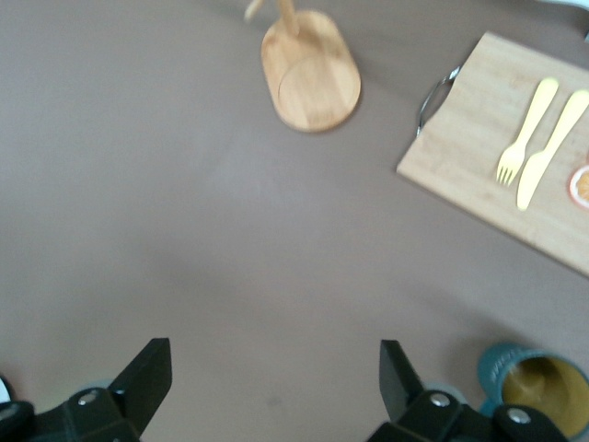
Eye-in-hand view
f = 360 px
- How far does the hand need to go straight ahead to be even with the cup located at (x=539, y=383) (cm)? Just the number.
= 21.9
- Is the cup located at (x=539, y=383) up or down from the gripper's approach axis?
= down
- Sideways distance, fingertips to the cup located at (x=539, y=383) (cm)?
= 28.0 right
